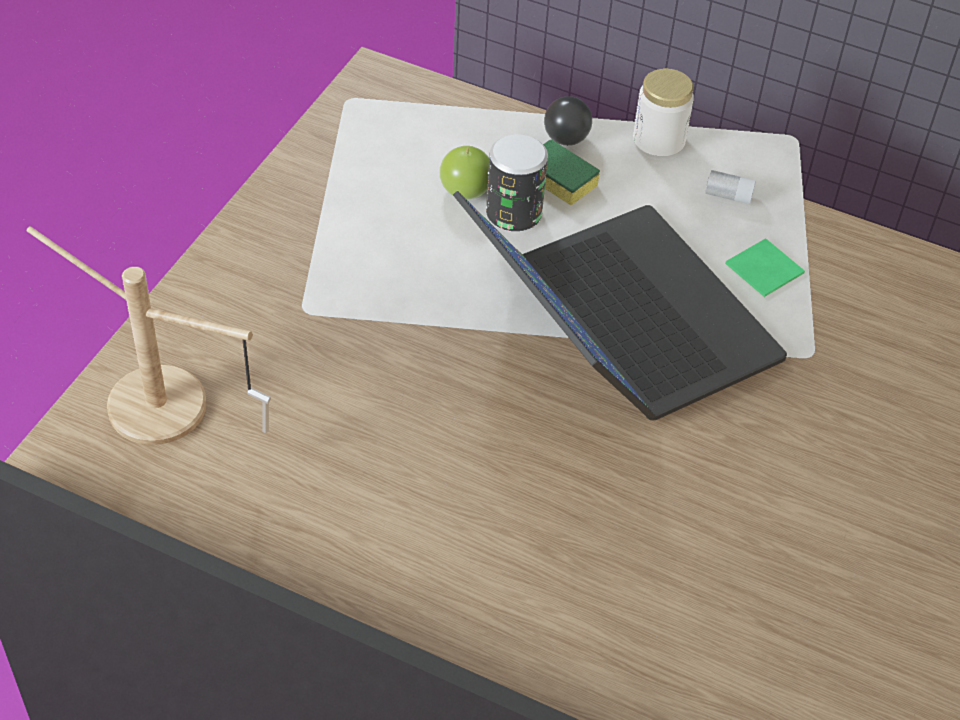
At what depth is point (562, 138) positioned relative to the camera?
2138mm

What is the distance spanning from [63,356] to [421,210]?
994 mm

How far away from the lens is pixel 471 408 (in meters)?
1.865

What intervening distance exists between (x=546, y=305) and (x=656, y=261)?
1.028 ft

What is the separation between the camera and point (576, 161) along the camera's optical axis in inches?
83.07

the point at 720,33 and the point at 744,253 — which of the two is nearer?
the point at 744,253

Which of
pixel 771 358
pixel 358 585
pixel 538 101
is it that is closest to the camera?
pixel 358 585

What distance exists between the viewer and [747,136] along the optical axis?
220.2 centimetres

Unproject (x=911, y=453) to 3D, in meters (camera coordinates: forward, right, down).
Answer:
(1.850, 0.506, 0.110)

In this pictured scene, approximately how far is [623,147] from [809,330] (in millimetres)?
393

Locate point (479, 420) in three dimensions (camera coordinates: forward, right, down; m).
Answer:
(1.854, -0.001, 0.071)

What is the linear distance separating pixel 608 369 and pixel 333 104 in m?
0.685

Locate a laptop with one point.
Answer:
[642, 309]

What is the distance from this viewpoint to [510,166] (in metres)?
1.979

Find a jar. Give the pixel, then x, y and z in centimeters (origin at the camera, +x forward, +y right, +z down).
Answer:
(663, 112), at (210.1, 24.4, -33.0)

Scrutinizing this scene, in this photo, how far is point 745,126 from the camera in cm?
252.6

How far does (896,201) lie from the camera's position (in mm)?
2496

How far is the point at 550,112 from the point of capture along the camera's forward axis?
2.136 m

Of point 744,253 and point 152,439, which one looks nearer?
point 152,439
